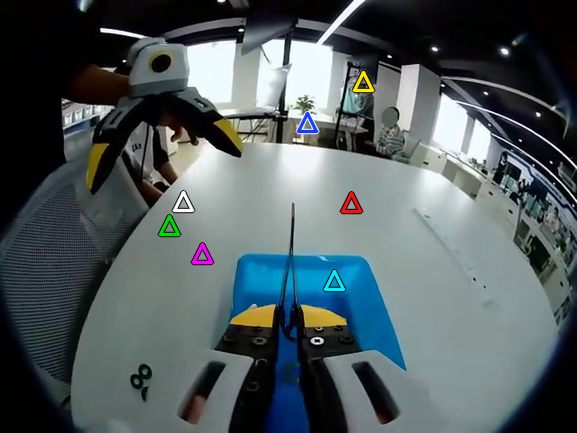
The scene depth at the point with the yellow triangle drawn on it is 138 centimeters.
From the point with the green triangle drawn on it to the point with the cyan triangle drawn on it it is 25 centimeters.
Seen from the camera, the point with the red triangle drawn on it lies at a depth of 38 centimeters.
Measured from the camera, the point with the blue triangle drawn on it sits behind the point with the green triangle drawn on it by 178 centimeters.
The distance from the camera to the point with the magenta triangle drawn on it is 23 centimeters.
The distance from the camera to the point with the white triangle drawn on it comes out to 32 centimeters.
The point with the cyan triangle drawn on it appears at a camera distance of 19 centimeters.
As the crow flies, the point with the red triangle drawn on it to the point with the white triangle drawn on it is 33 centimeters.
